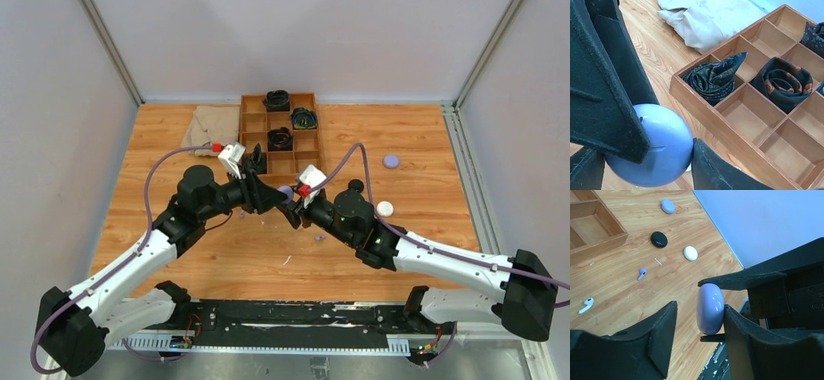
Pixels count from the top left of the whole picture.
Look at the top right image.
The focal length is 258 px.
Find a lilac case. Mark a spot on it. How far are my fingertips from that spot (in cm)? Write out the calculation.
Where the fingertips would meet: pixel (648, 145), depth ~ 14.9 cm
Lilac case: pixel (656, 142), depth ~ 12.7 cm
Forward = object depth - fingertip depth = 12.7 - 14.9 = -2.2 cm
Right of the fingertips ~ 0.5 cm
Down from the fingertips ~ -0.4 cm
Straight-line distance = sqrt(forward**2 + right**2 + down**2) = sqrt((-2.2)**2 + 0.5**2 + (-0.4)**2) = 2.3 cm
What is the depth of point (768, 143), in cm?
41.7
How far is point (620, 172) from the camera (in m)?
0.135
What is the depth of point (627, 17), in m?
0.564
